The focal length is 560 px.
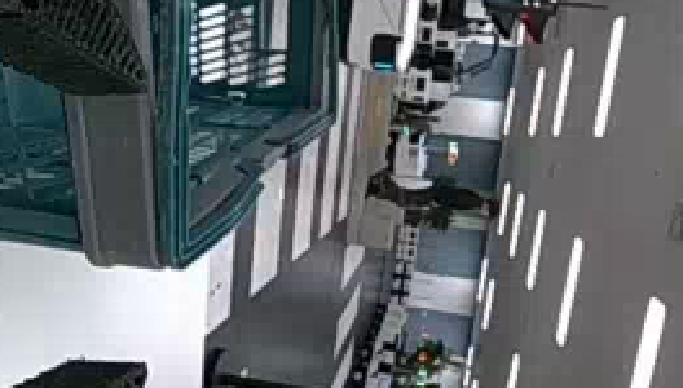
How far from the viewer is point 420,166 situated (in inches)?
373.20

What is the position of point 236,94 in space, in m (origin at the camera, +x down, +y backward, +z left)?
(-0.086, -0.496, 0.091)

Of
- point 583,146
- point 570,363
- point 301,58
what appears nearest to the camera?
point 301,58

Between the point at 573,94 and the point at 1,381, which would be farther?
the point at 573,94

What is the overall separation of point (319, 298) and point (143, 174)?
546.5cm

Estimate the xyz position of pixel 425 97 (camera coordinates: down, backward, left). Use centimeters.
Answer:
(-156.4, -921.3, -136.3)

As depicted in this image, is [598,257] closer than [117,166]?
No

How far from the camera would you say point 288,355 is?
4522 millimetres

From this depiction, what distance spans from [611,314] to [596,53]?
11.416 feet

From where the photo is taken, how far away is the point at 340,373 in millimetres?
7772

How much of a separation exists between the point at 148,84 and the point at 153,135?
0.066ft

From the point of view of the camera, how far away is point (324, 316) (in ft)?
19.87

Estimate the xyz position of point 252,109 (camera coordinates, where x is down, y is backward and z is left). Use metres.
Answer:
(-0.069, -0.470, 0.074)

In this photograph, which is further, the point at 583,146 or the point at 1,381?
the point at 583,146

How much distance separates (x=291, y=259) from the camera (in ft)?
13.89

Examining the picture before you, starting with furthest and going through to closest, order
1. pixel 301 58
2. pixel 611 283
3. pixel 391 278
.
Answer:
pixel 391 278, pixel 611 283, pixel 301 58

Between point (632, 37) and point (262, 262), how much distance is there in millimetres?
4409

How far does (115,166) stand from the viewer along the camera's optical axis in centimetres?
21.2

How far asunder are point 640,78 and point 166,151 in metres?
5.76

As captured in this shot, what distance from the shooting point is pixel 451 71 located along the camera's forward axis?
9298mm

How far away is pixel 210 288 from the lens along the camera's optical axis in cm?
268.7

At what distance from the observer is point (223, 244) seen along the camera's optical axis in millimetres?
2779

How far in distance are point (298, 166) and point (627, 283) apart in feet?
9.52
